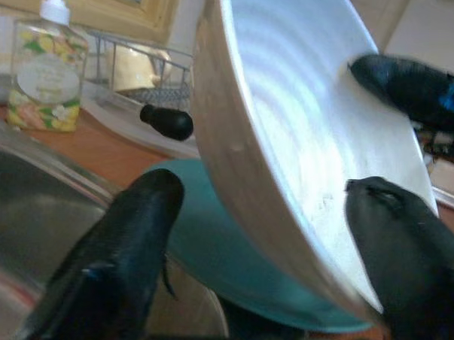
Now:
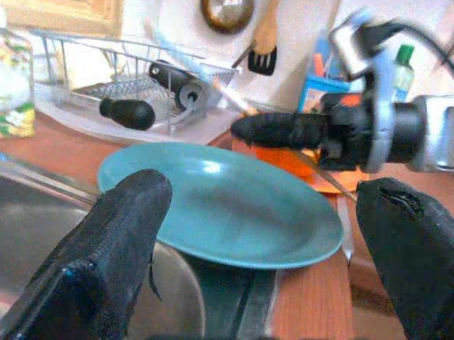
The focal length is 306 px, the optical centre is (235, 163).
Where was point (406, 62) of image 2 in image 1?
hidden
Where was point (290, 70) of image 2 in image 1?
hidden
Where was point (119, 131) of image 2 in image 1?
[156, 138]
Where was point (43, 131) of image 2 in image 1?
[84, 128]
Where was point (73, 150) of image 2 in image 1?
[109, 151]
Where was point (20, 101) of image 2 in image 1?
[68, 97]
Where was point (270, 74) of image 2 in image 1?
hidden
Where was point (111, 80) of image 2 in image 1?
[153, 86]
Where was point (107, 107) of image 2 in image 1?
[148, 112]
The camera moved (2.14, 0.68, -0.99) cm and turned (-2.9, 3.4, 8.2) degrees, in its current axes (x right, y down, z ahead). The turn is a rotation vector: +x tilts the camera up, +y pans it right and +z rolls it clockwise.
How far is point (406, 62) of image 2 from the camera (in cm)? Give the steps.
Match in image 1: hidden, so can't triangulate
Estimated depth ≈ 68.2 cm
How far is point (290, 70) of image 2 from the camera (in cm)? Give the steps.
Match in image 1: hidden, so can't triangulate
Estimated depth ≈ 78.2 cm
